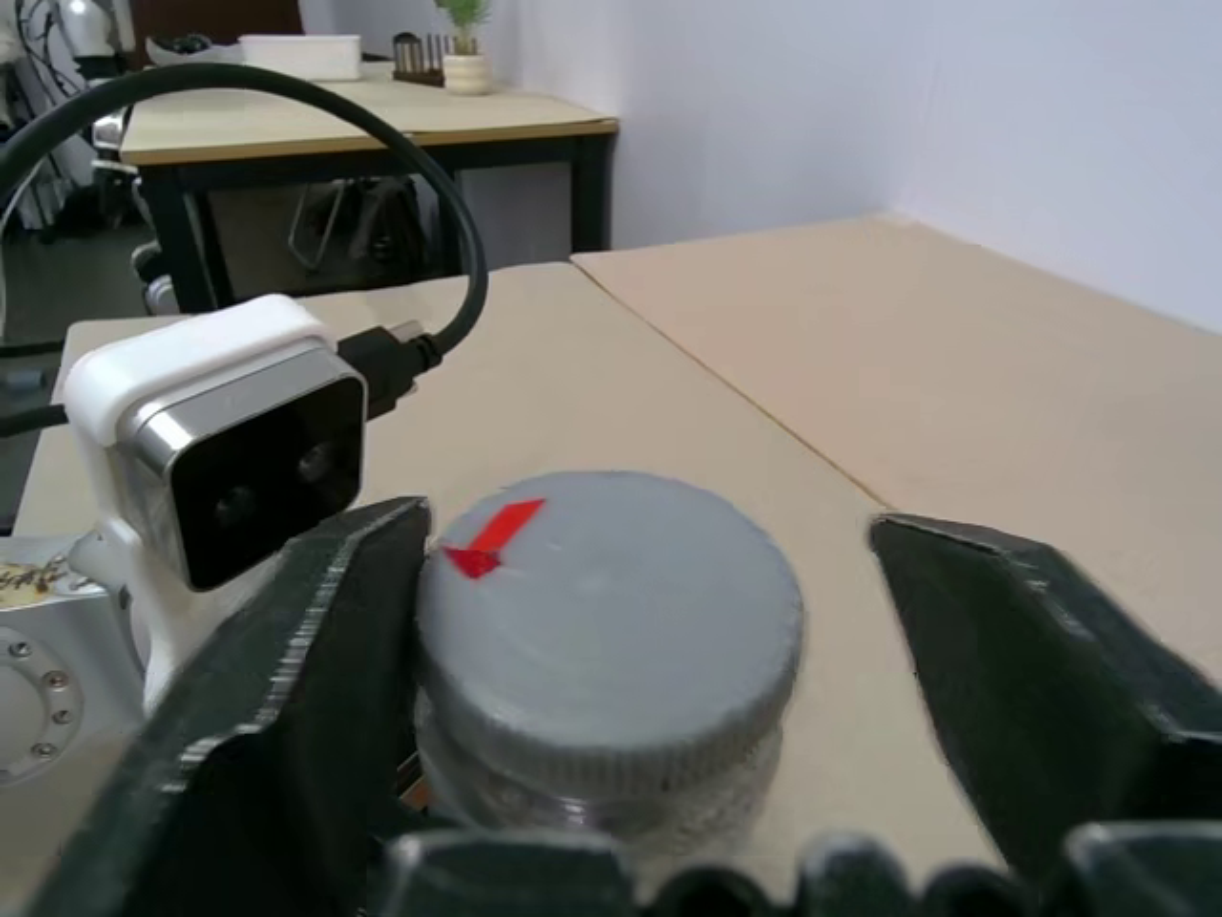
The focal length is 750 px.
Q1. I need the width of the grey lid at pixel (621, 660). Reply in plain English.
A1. Around 42 millimetres, I'd say.

